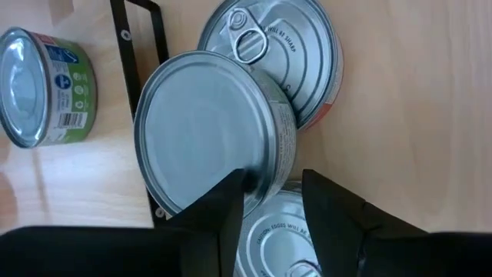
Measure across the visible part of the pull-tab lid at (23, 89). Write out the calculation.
Physical size ≈ 8.1 cm
Endpoints: (23, 31), (23, 147)
Apparent size = 147 − 31 = 116 px
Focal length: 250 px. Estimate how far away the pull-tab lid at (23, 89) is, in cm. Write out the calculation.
Depth = focal length × physical size ÷ apparent size = 250 × 8.1 ÷ 116 = 17.5 cm
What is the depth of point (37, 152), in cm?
24.8
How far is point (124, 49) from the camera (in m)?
0.172
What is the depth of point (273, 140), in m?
0.104
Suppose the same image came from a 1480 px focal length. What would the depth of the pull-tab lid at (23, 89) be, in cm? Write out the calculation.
Depth = focal length × physical size ÷ apparent size = 1480 × 8.1 ÷ 116 = 103.3 cm
